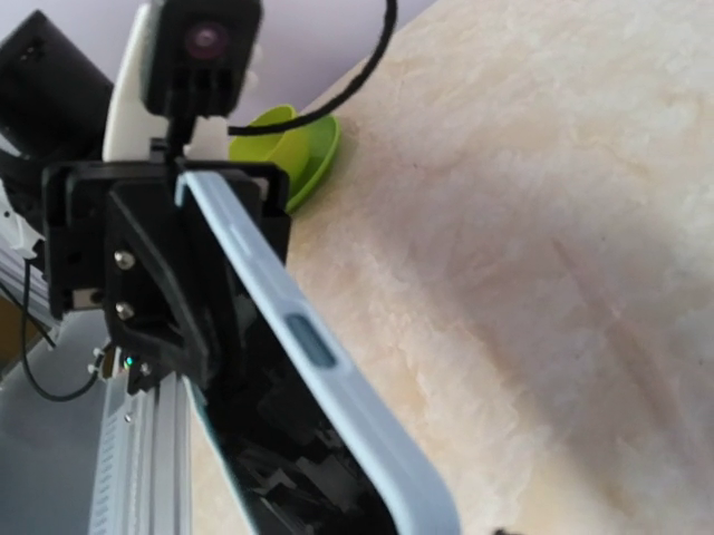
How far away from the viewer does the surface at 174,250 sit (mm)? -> 176 mm
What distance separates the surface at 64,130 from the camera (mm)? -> 245 mm
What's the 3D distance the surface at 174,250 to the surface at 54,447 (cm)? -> 51.4 cm
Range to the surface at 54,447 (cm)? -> 56.4 cm
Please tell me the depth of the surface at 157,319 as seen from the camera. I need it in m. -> 0.205 m
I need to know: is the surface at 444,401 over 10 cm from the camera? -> Yes
